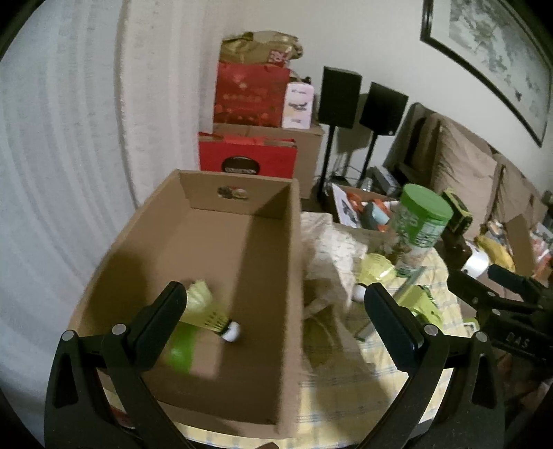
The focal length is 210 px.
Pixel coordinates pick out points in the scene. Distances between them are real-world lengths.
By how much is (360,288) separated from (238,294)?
18.1 cm

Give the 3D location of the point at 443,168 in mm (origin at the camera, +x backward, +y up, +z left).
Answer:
(-726, 247, -769)

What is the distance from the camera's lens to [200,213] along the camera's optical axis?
414 millimetres

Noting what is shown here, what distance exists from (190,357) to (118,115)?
14.28 inches

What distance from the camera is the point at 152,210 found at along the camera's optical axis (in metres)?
0.29

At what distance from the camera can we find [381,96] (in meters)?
0.72

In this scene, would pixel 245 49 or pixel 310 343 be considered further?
pixel 245 49

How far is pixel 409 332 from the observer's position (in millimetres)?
61

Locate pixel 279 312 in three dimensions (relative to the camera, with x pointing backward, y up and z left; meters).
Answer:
(-0.274, -0.123, -0.006)

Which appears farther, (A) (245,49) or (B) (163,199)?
(A) (245,49)

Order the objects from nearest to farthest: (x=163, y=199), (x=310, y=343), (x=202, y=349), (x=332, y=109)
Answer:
(x=202, y=349) < (x=310, y=343) < (x=163, y=199) < (x=332, y=109)

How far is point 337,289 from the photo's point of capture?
0.789 feet

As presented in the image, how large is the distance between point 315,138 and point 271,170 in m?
0.19

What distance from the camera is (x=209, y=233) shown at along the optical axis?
374 millimetres

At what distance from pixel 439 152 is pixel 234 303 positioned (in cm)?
104.4

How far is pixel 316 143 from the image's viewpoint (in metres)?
0.67

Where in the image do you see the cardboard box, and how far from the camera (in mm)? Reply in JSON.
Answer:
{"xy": [221, 242], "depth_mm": 362}

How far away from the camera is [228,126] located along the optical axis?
62.9cm
